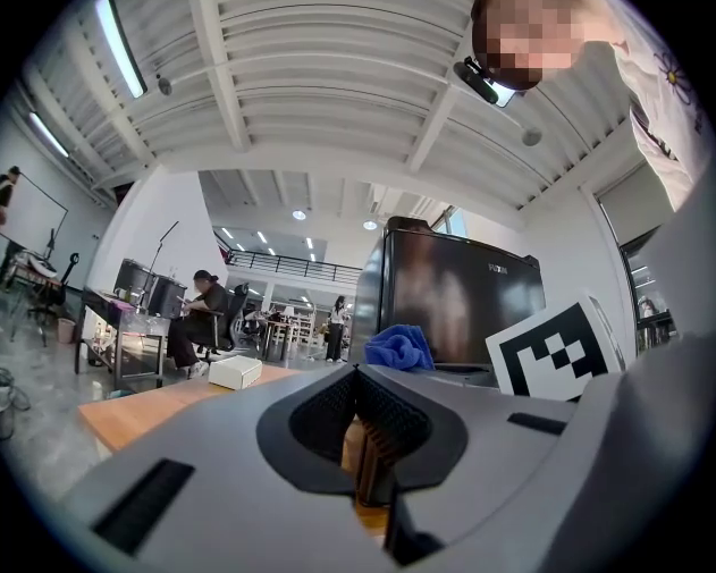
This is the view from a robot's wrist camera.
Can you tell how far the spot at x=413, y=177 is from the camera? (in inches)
65.1 inches
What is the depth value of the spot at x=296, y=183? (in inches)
168.6 inches
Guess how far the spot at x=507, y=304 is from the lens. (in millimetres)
252 millimetres
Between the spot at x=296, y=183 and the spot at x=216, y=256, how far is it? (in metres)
3.052 metres
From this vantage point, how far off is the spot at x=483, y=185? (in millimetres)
1753 millimetres
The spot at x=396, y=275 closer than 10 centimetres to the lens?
no
